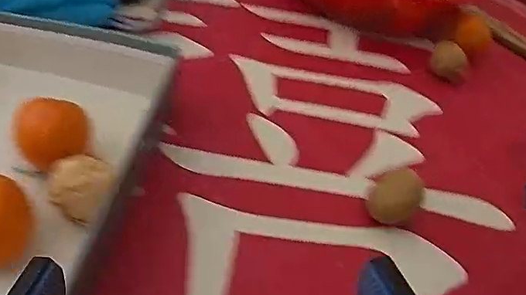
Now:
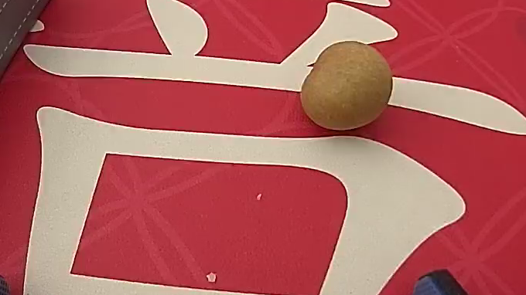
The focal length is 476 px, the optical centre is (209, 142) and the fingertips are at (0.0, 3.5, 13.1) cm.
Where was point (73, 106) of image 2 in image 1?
[203, 194]
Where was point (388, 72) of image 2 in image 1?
[424, 190]
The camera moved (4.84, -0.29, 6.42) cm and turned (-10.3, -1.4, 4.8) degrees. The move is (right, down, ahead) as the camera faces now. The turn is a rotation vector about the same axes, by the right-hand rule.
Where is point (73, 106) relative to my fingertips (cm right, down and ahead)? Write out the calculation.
Match in image 1: (203, 194)
Lens distortion: small
Corrected for the turn = (203, 194) rotated by (10.3, 1.4, -4.8) degrees = (215, 108)
Parallax in x = 215 − 73 = 142 px
Pixels from centre = 215 − 209 = 6 px
Depth = (focal length × move right − pixels from centre × move ahead) / parallax = (476 × 4.84 − 6 × 6.42) / 142 = (2303.84 − 38.52) / 142 = 2265.32 / 142 = 16.0 cm
Right of the camera ≈ -4.7 cm
Down from the camera ≈ -1.2 cm
Offset = (right, down, depth) − fingertips = (-4.7, -1.2, 16.0) − (0.0, 3.5, 13.1) = (-4.7, -4.7, 2.9) cm
Between the fingers? no
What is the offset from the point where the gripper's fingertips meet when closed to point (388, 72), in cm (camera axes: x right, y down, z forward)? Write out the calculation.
Match in image 1: (424, 190)
Lens distortion: too large to triangulate
Depth by eye ≈ 12.9 cm
Right of the camera ≈ 5.2 cm
Down from the camera ≈ -2.0 cm
Offset = (right, down, depth) − fingertips = (5.2, -2.0, 12.9) − (0.0, 3.5, 13.1) = (5.2, -5.5, -0.2) cm
Between the fingers? no
